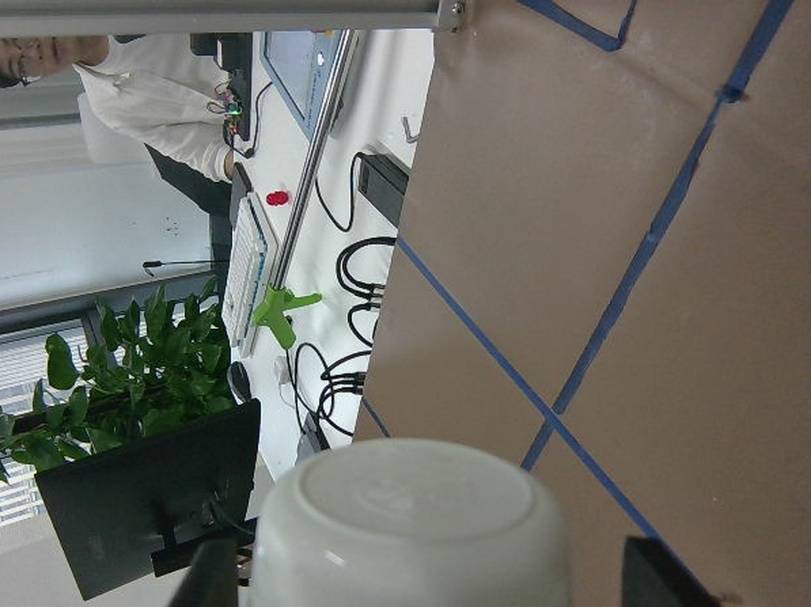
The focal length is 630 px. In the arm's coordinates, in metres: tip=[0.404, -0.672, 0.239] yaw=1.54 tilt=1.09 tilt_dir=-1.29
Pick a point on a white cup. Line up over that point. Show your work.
White cup: at (398, 543)
Spot straight below the gripper: (527, 509)
Gap right in the picture ≈ 0.029 m, after correcting for the viewing angle (in raw pixels, the point is left of the landing spot)
Gap up in the picture ≈ 0.036 m, after correcting for the viewing angle (in raw pixels, the point is below the landing spot)
Picture right, in the arm's axes = (cos(yaw), sin(yaw)) = (cos(1.54), sin(1.54)) = (0.031, 1.000)
Picture up, in the arm's axes = (-sin(yaw), cos(yaw)) = (-1.000, 0.031)
Move = gap right * picture right + gap up * picture up = 0.029 * (0.031, 1.000) + 0.036 * (-1.000, 0.031) = (-0.035, 0.030) m
Target = tip + move = (0.404, -0.672) + (-0.035, 0.030) = (0.369, -0.642) m
Distance to move = sqrt((-0.035)^2 + 0.030^2) = 0.046 m
Lined up to begin with (within 0.02 m)? 0.046 >= 0.02, so no
